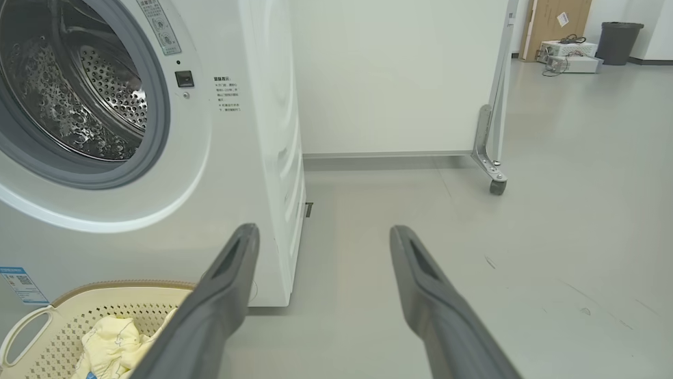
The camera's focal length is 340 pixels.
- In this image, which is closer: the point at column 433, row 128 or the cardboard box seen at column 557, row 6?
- The point at column 433, row 128
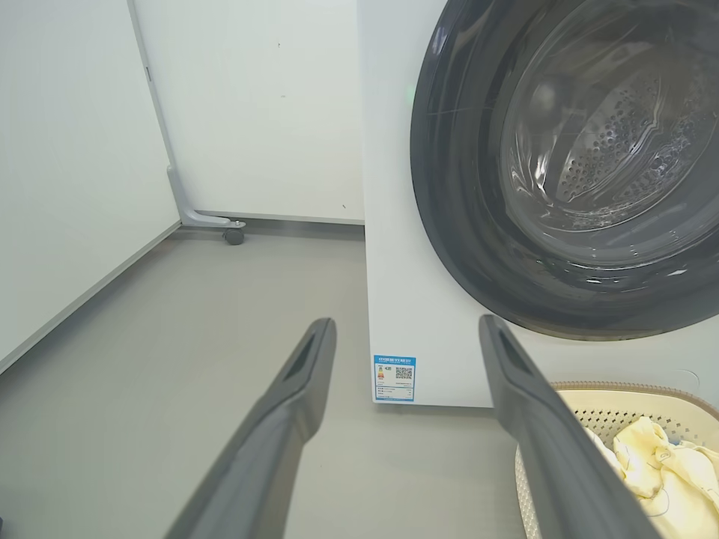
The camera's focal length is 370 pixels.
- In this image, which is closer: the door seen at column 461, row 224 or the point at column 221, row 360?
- The door seen at column 461, row 224
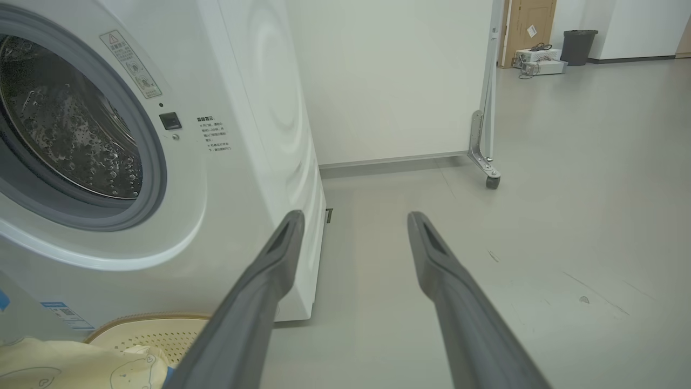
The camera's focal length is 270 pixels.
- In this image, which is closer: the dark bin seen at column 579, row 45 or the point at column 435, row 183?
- The point at column 435, row 183
